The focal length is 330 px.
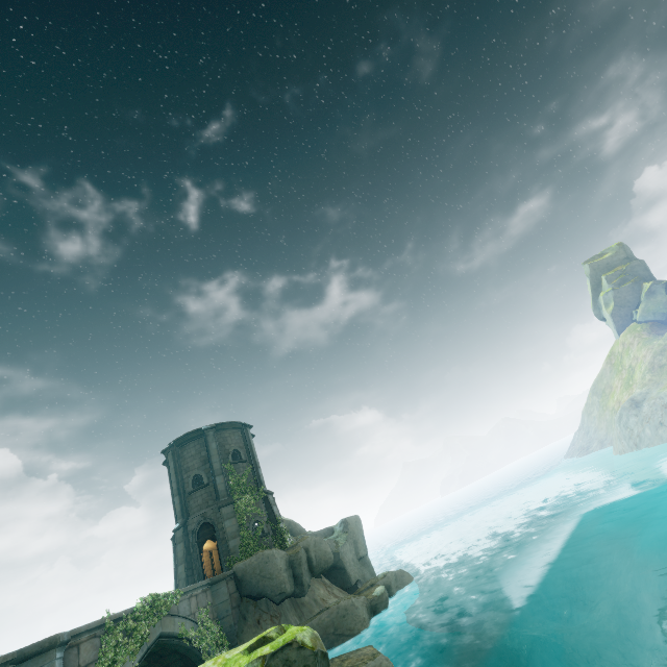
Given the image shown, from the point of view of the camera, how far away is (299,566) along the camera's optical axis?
793 inches

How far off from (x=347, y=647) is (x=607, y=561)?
75.2 feet

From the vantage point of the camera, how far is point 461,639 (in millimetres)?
22250

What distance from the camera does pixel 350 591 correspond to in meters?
22.7

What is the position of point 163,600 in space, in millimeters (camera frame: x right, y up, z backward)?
(-6993, -10971, -13688)

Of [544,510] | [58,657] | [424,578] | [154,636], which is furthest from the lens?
[424,578]

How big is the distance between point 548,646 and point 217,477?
78.1ft

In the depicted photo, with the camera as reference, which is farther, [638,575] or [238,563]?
[638,575]

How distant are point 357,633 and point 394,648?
128 inches

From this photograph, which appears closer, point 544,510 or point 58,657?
point 58,657

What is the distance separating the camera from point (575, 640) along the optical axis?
21.3 metres

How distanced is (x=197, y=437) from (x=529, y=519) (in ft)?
170

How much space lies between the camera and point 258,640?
7.72 meters

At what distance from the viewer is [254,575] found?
1870 cm

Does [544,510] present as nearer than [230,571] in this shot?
No

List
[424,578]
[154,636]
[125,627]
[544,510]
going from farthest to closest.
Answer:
[424,578] → [544,510] → [154,636] → [125,627]

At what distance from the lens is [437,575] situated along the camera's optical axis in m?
55.0

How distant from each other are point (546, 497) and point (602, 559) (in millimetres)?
29066

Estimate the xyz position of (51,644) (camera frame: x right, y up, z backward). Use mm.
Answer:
(-7984, -8811, -9445)

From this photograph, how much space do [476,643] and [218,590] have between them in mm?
17714

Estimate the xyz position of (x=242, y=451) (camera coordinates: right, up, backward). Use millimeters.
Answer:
(-7114, -9227, -26016)

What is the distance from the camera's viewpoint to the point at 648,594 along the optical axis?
20.2m

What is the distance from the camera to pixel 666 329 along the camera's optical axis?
44.0m
